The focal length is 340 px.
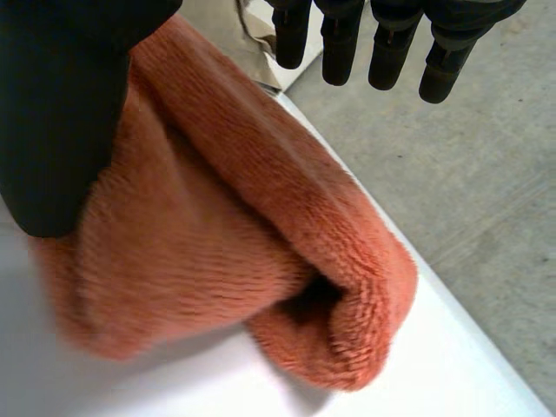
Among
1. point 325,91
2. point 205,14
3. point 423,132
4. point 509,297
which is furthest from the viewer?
point 325,91

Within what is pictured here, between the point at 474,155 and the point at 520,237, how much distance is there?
0.168 metres

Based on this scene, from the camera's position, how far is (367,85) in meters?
0.798

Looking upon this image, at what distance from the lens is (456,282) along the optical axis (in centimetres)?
62.8

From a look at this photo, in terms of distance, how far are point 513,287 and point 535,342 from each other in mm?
88

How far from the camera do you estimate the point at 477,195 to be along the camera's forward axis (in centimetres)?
63.2

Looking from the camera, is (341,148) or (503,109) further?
(341,148)

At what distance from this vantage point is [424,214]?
681mm

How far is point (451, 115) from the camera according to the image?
0.681m

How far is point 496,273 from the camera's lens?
596mm

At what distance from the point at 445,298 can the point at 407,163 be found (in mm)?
280

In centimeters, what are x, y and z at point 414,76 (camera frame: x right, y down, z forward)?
(30.3, -27.9, 73.7)

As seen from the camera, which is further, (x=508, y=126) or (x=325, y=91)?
(x=325, y=91)

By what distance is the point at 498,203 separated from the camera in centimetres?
61.1

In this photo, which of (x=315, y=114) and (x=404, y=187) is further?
(x=315, y=114)

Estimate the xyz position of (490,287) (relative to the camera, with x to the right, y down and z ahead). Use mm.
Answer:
(379, 143, 598)

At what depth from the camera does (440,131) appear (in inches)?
27.11

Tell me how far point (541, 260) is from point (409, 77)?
1.437 ft

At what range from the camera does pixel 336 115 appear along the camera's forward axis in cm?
83.3

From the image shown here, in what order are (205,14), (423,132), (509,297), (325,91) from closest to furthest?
1. (205,14)
2. (509,297)
3. (423,132)
4. (325,91)

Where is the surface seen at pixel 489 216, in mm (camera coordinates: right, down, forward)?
(389, 20, 616)

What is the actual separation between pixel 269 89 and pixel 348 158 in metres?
0.266

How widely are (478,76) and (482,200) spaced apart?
0.247m
